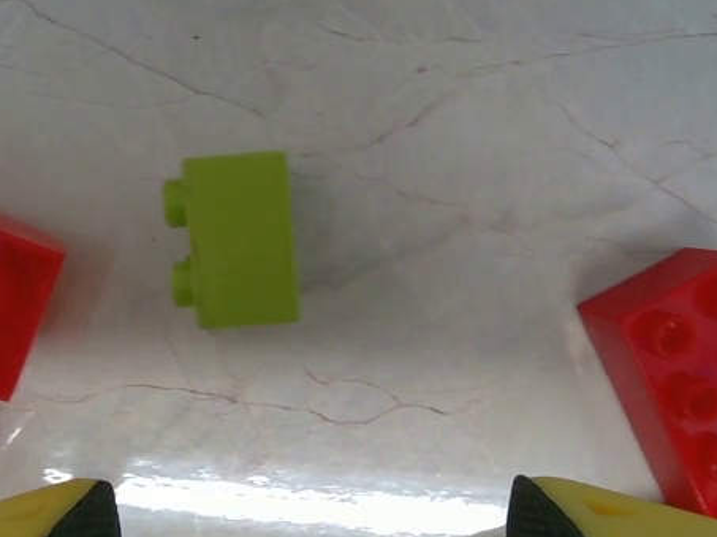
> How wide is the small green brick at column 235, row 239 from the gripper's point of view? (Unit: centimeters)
roughly 1.9 centimeters
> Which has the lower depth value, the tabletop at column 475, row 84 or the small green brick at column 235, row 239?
The small green brick is the nearer one.
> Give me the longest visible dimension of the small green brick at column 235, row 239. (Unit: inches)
Around 1.2 inches, longest side.
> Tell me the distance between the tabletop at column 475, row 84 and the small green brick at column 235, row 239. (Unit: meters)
Just about 0.071 meters.
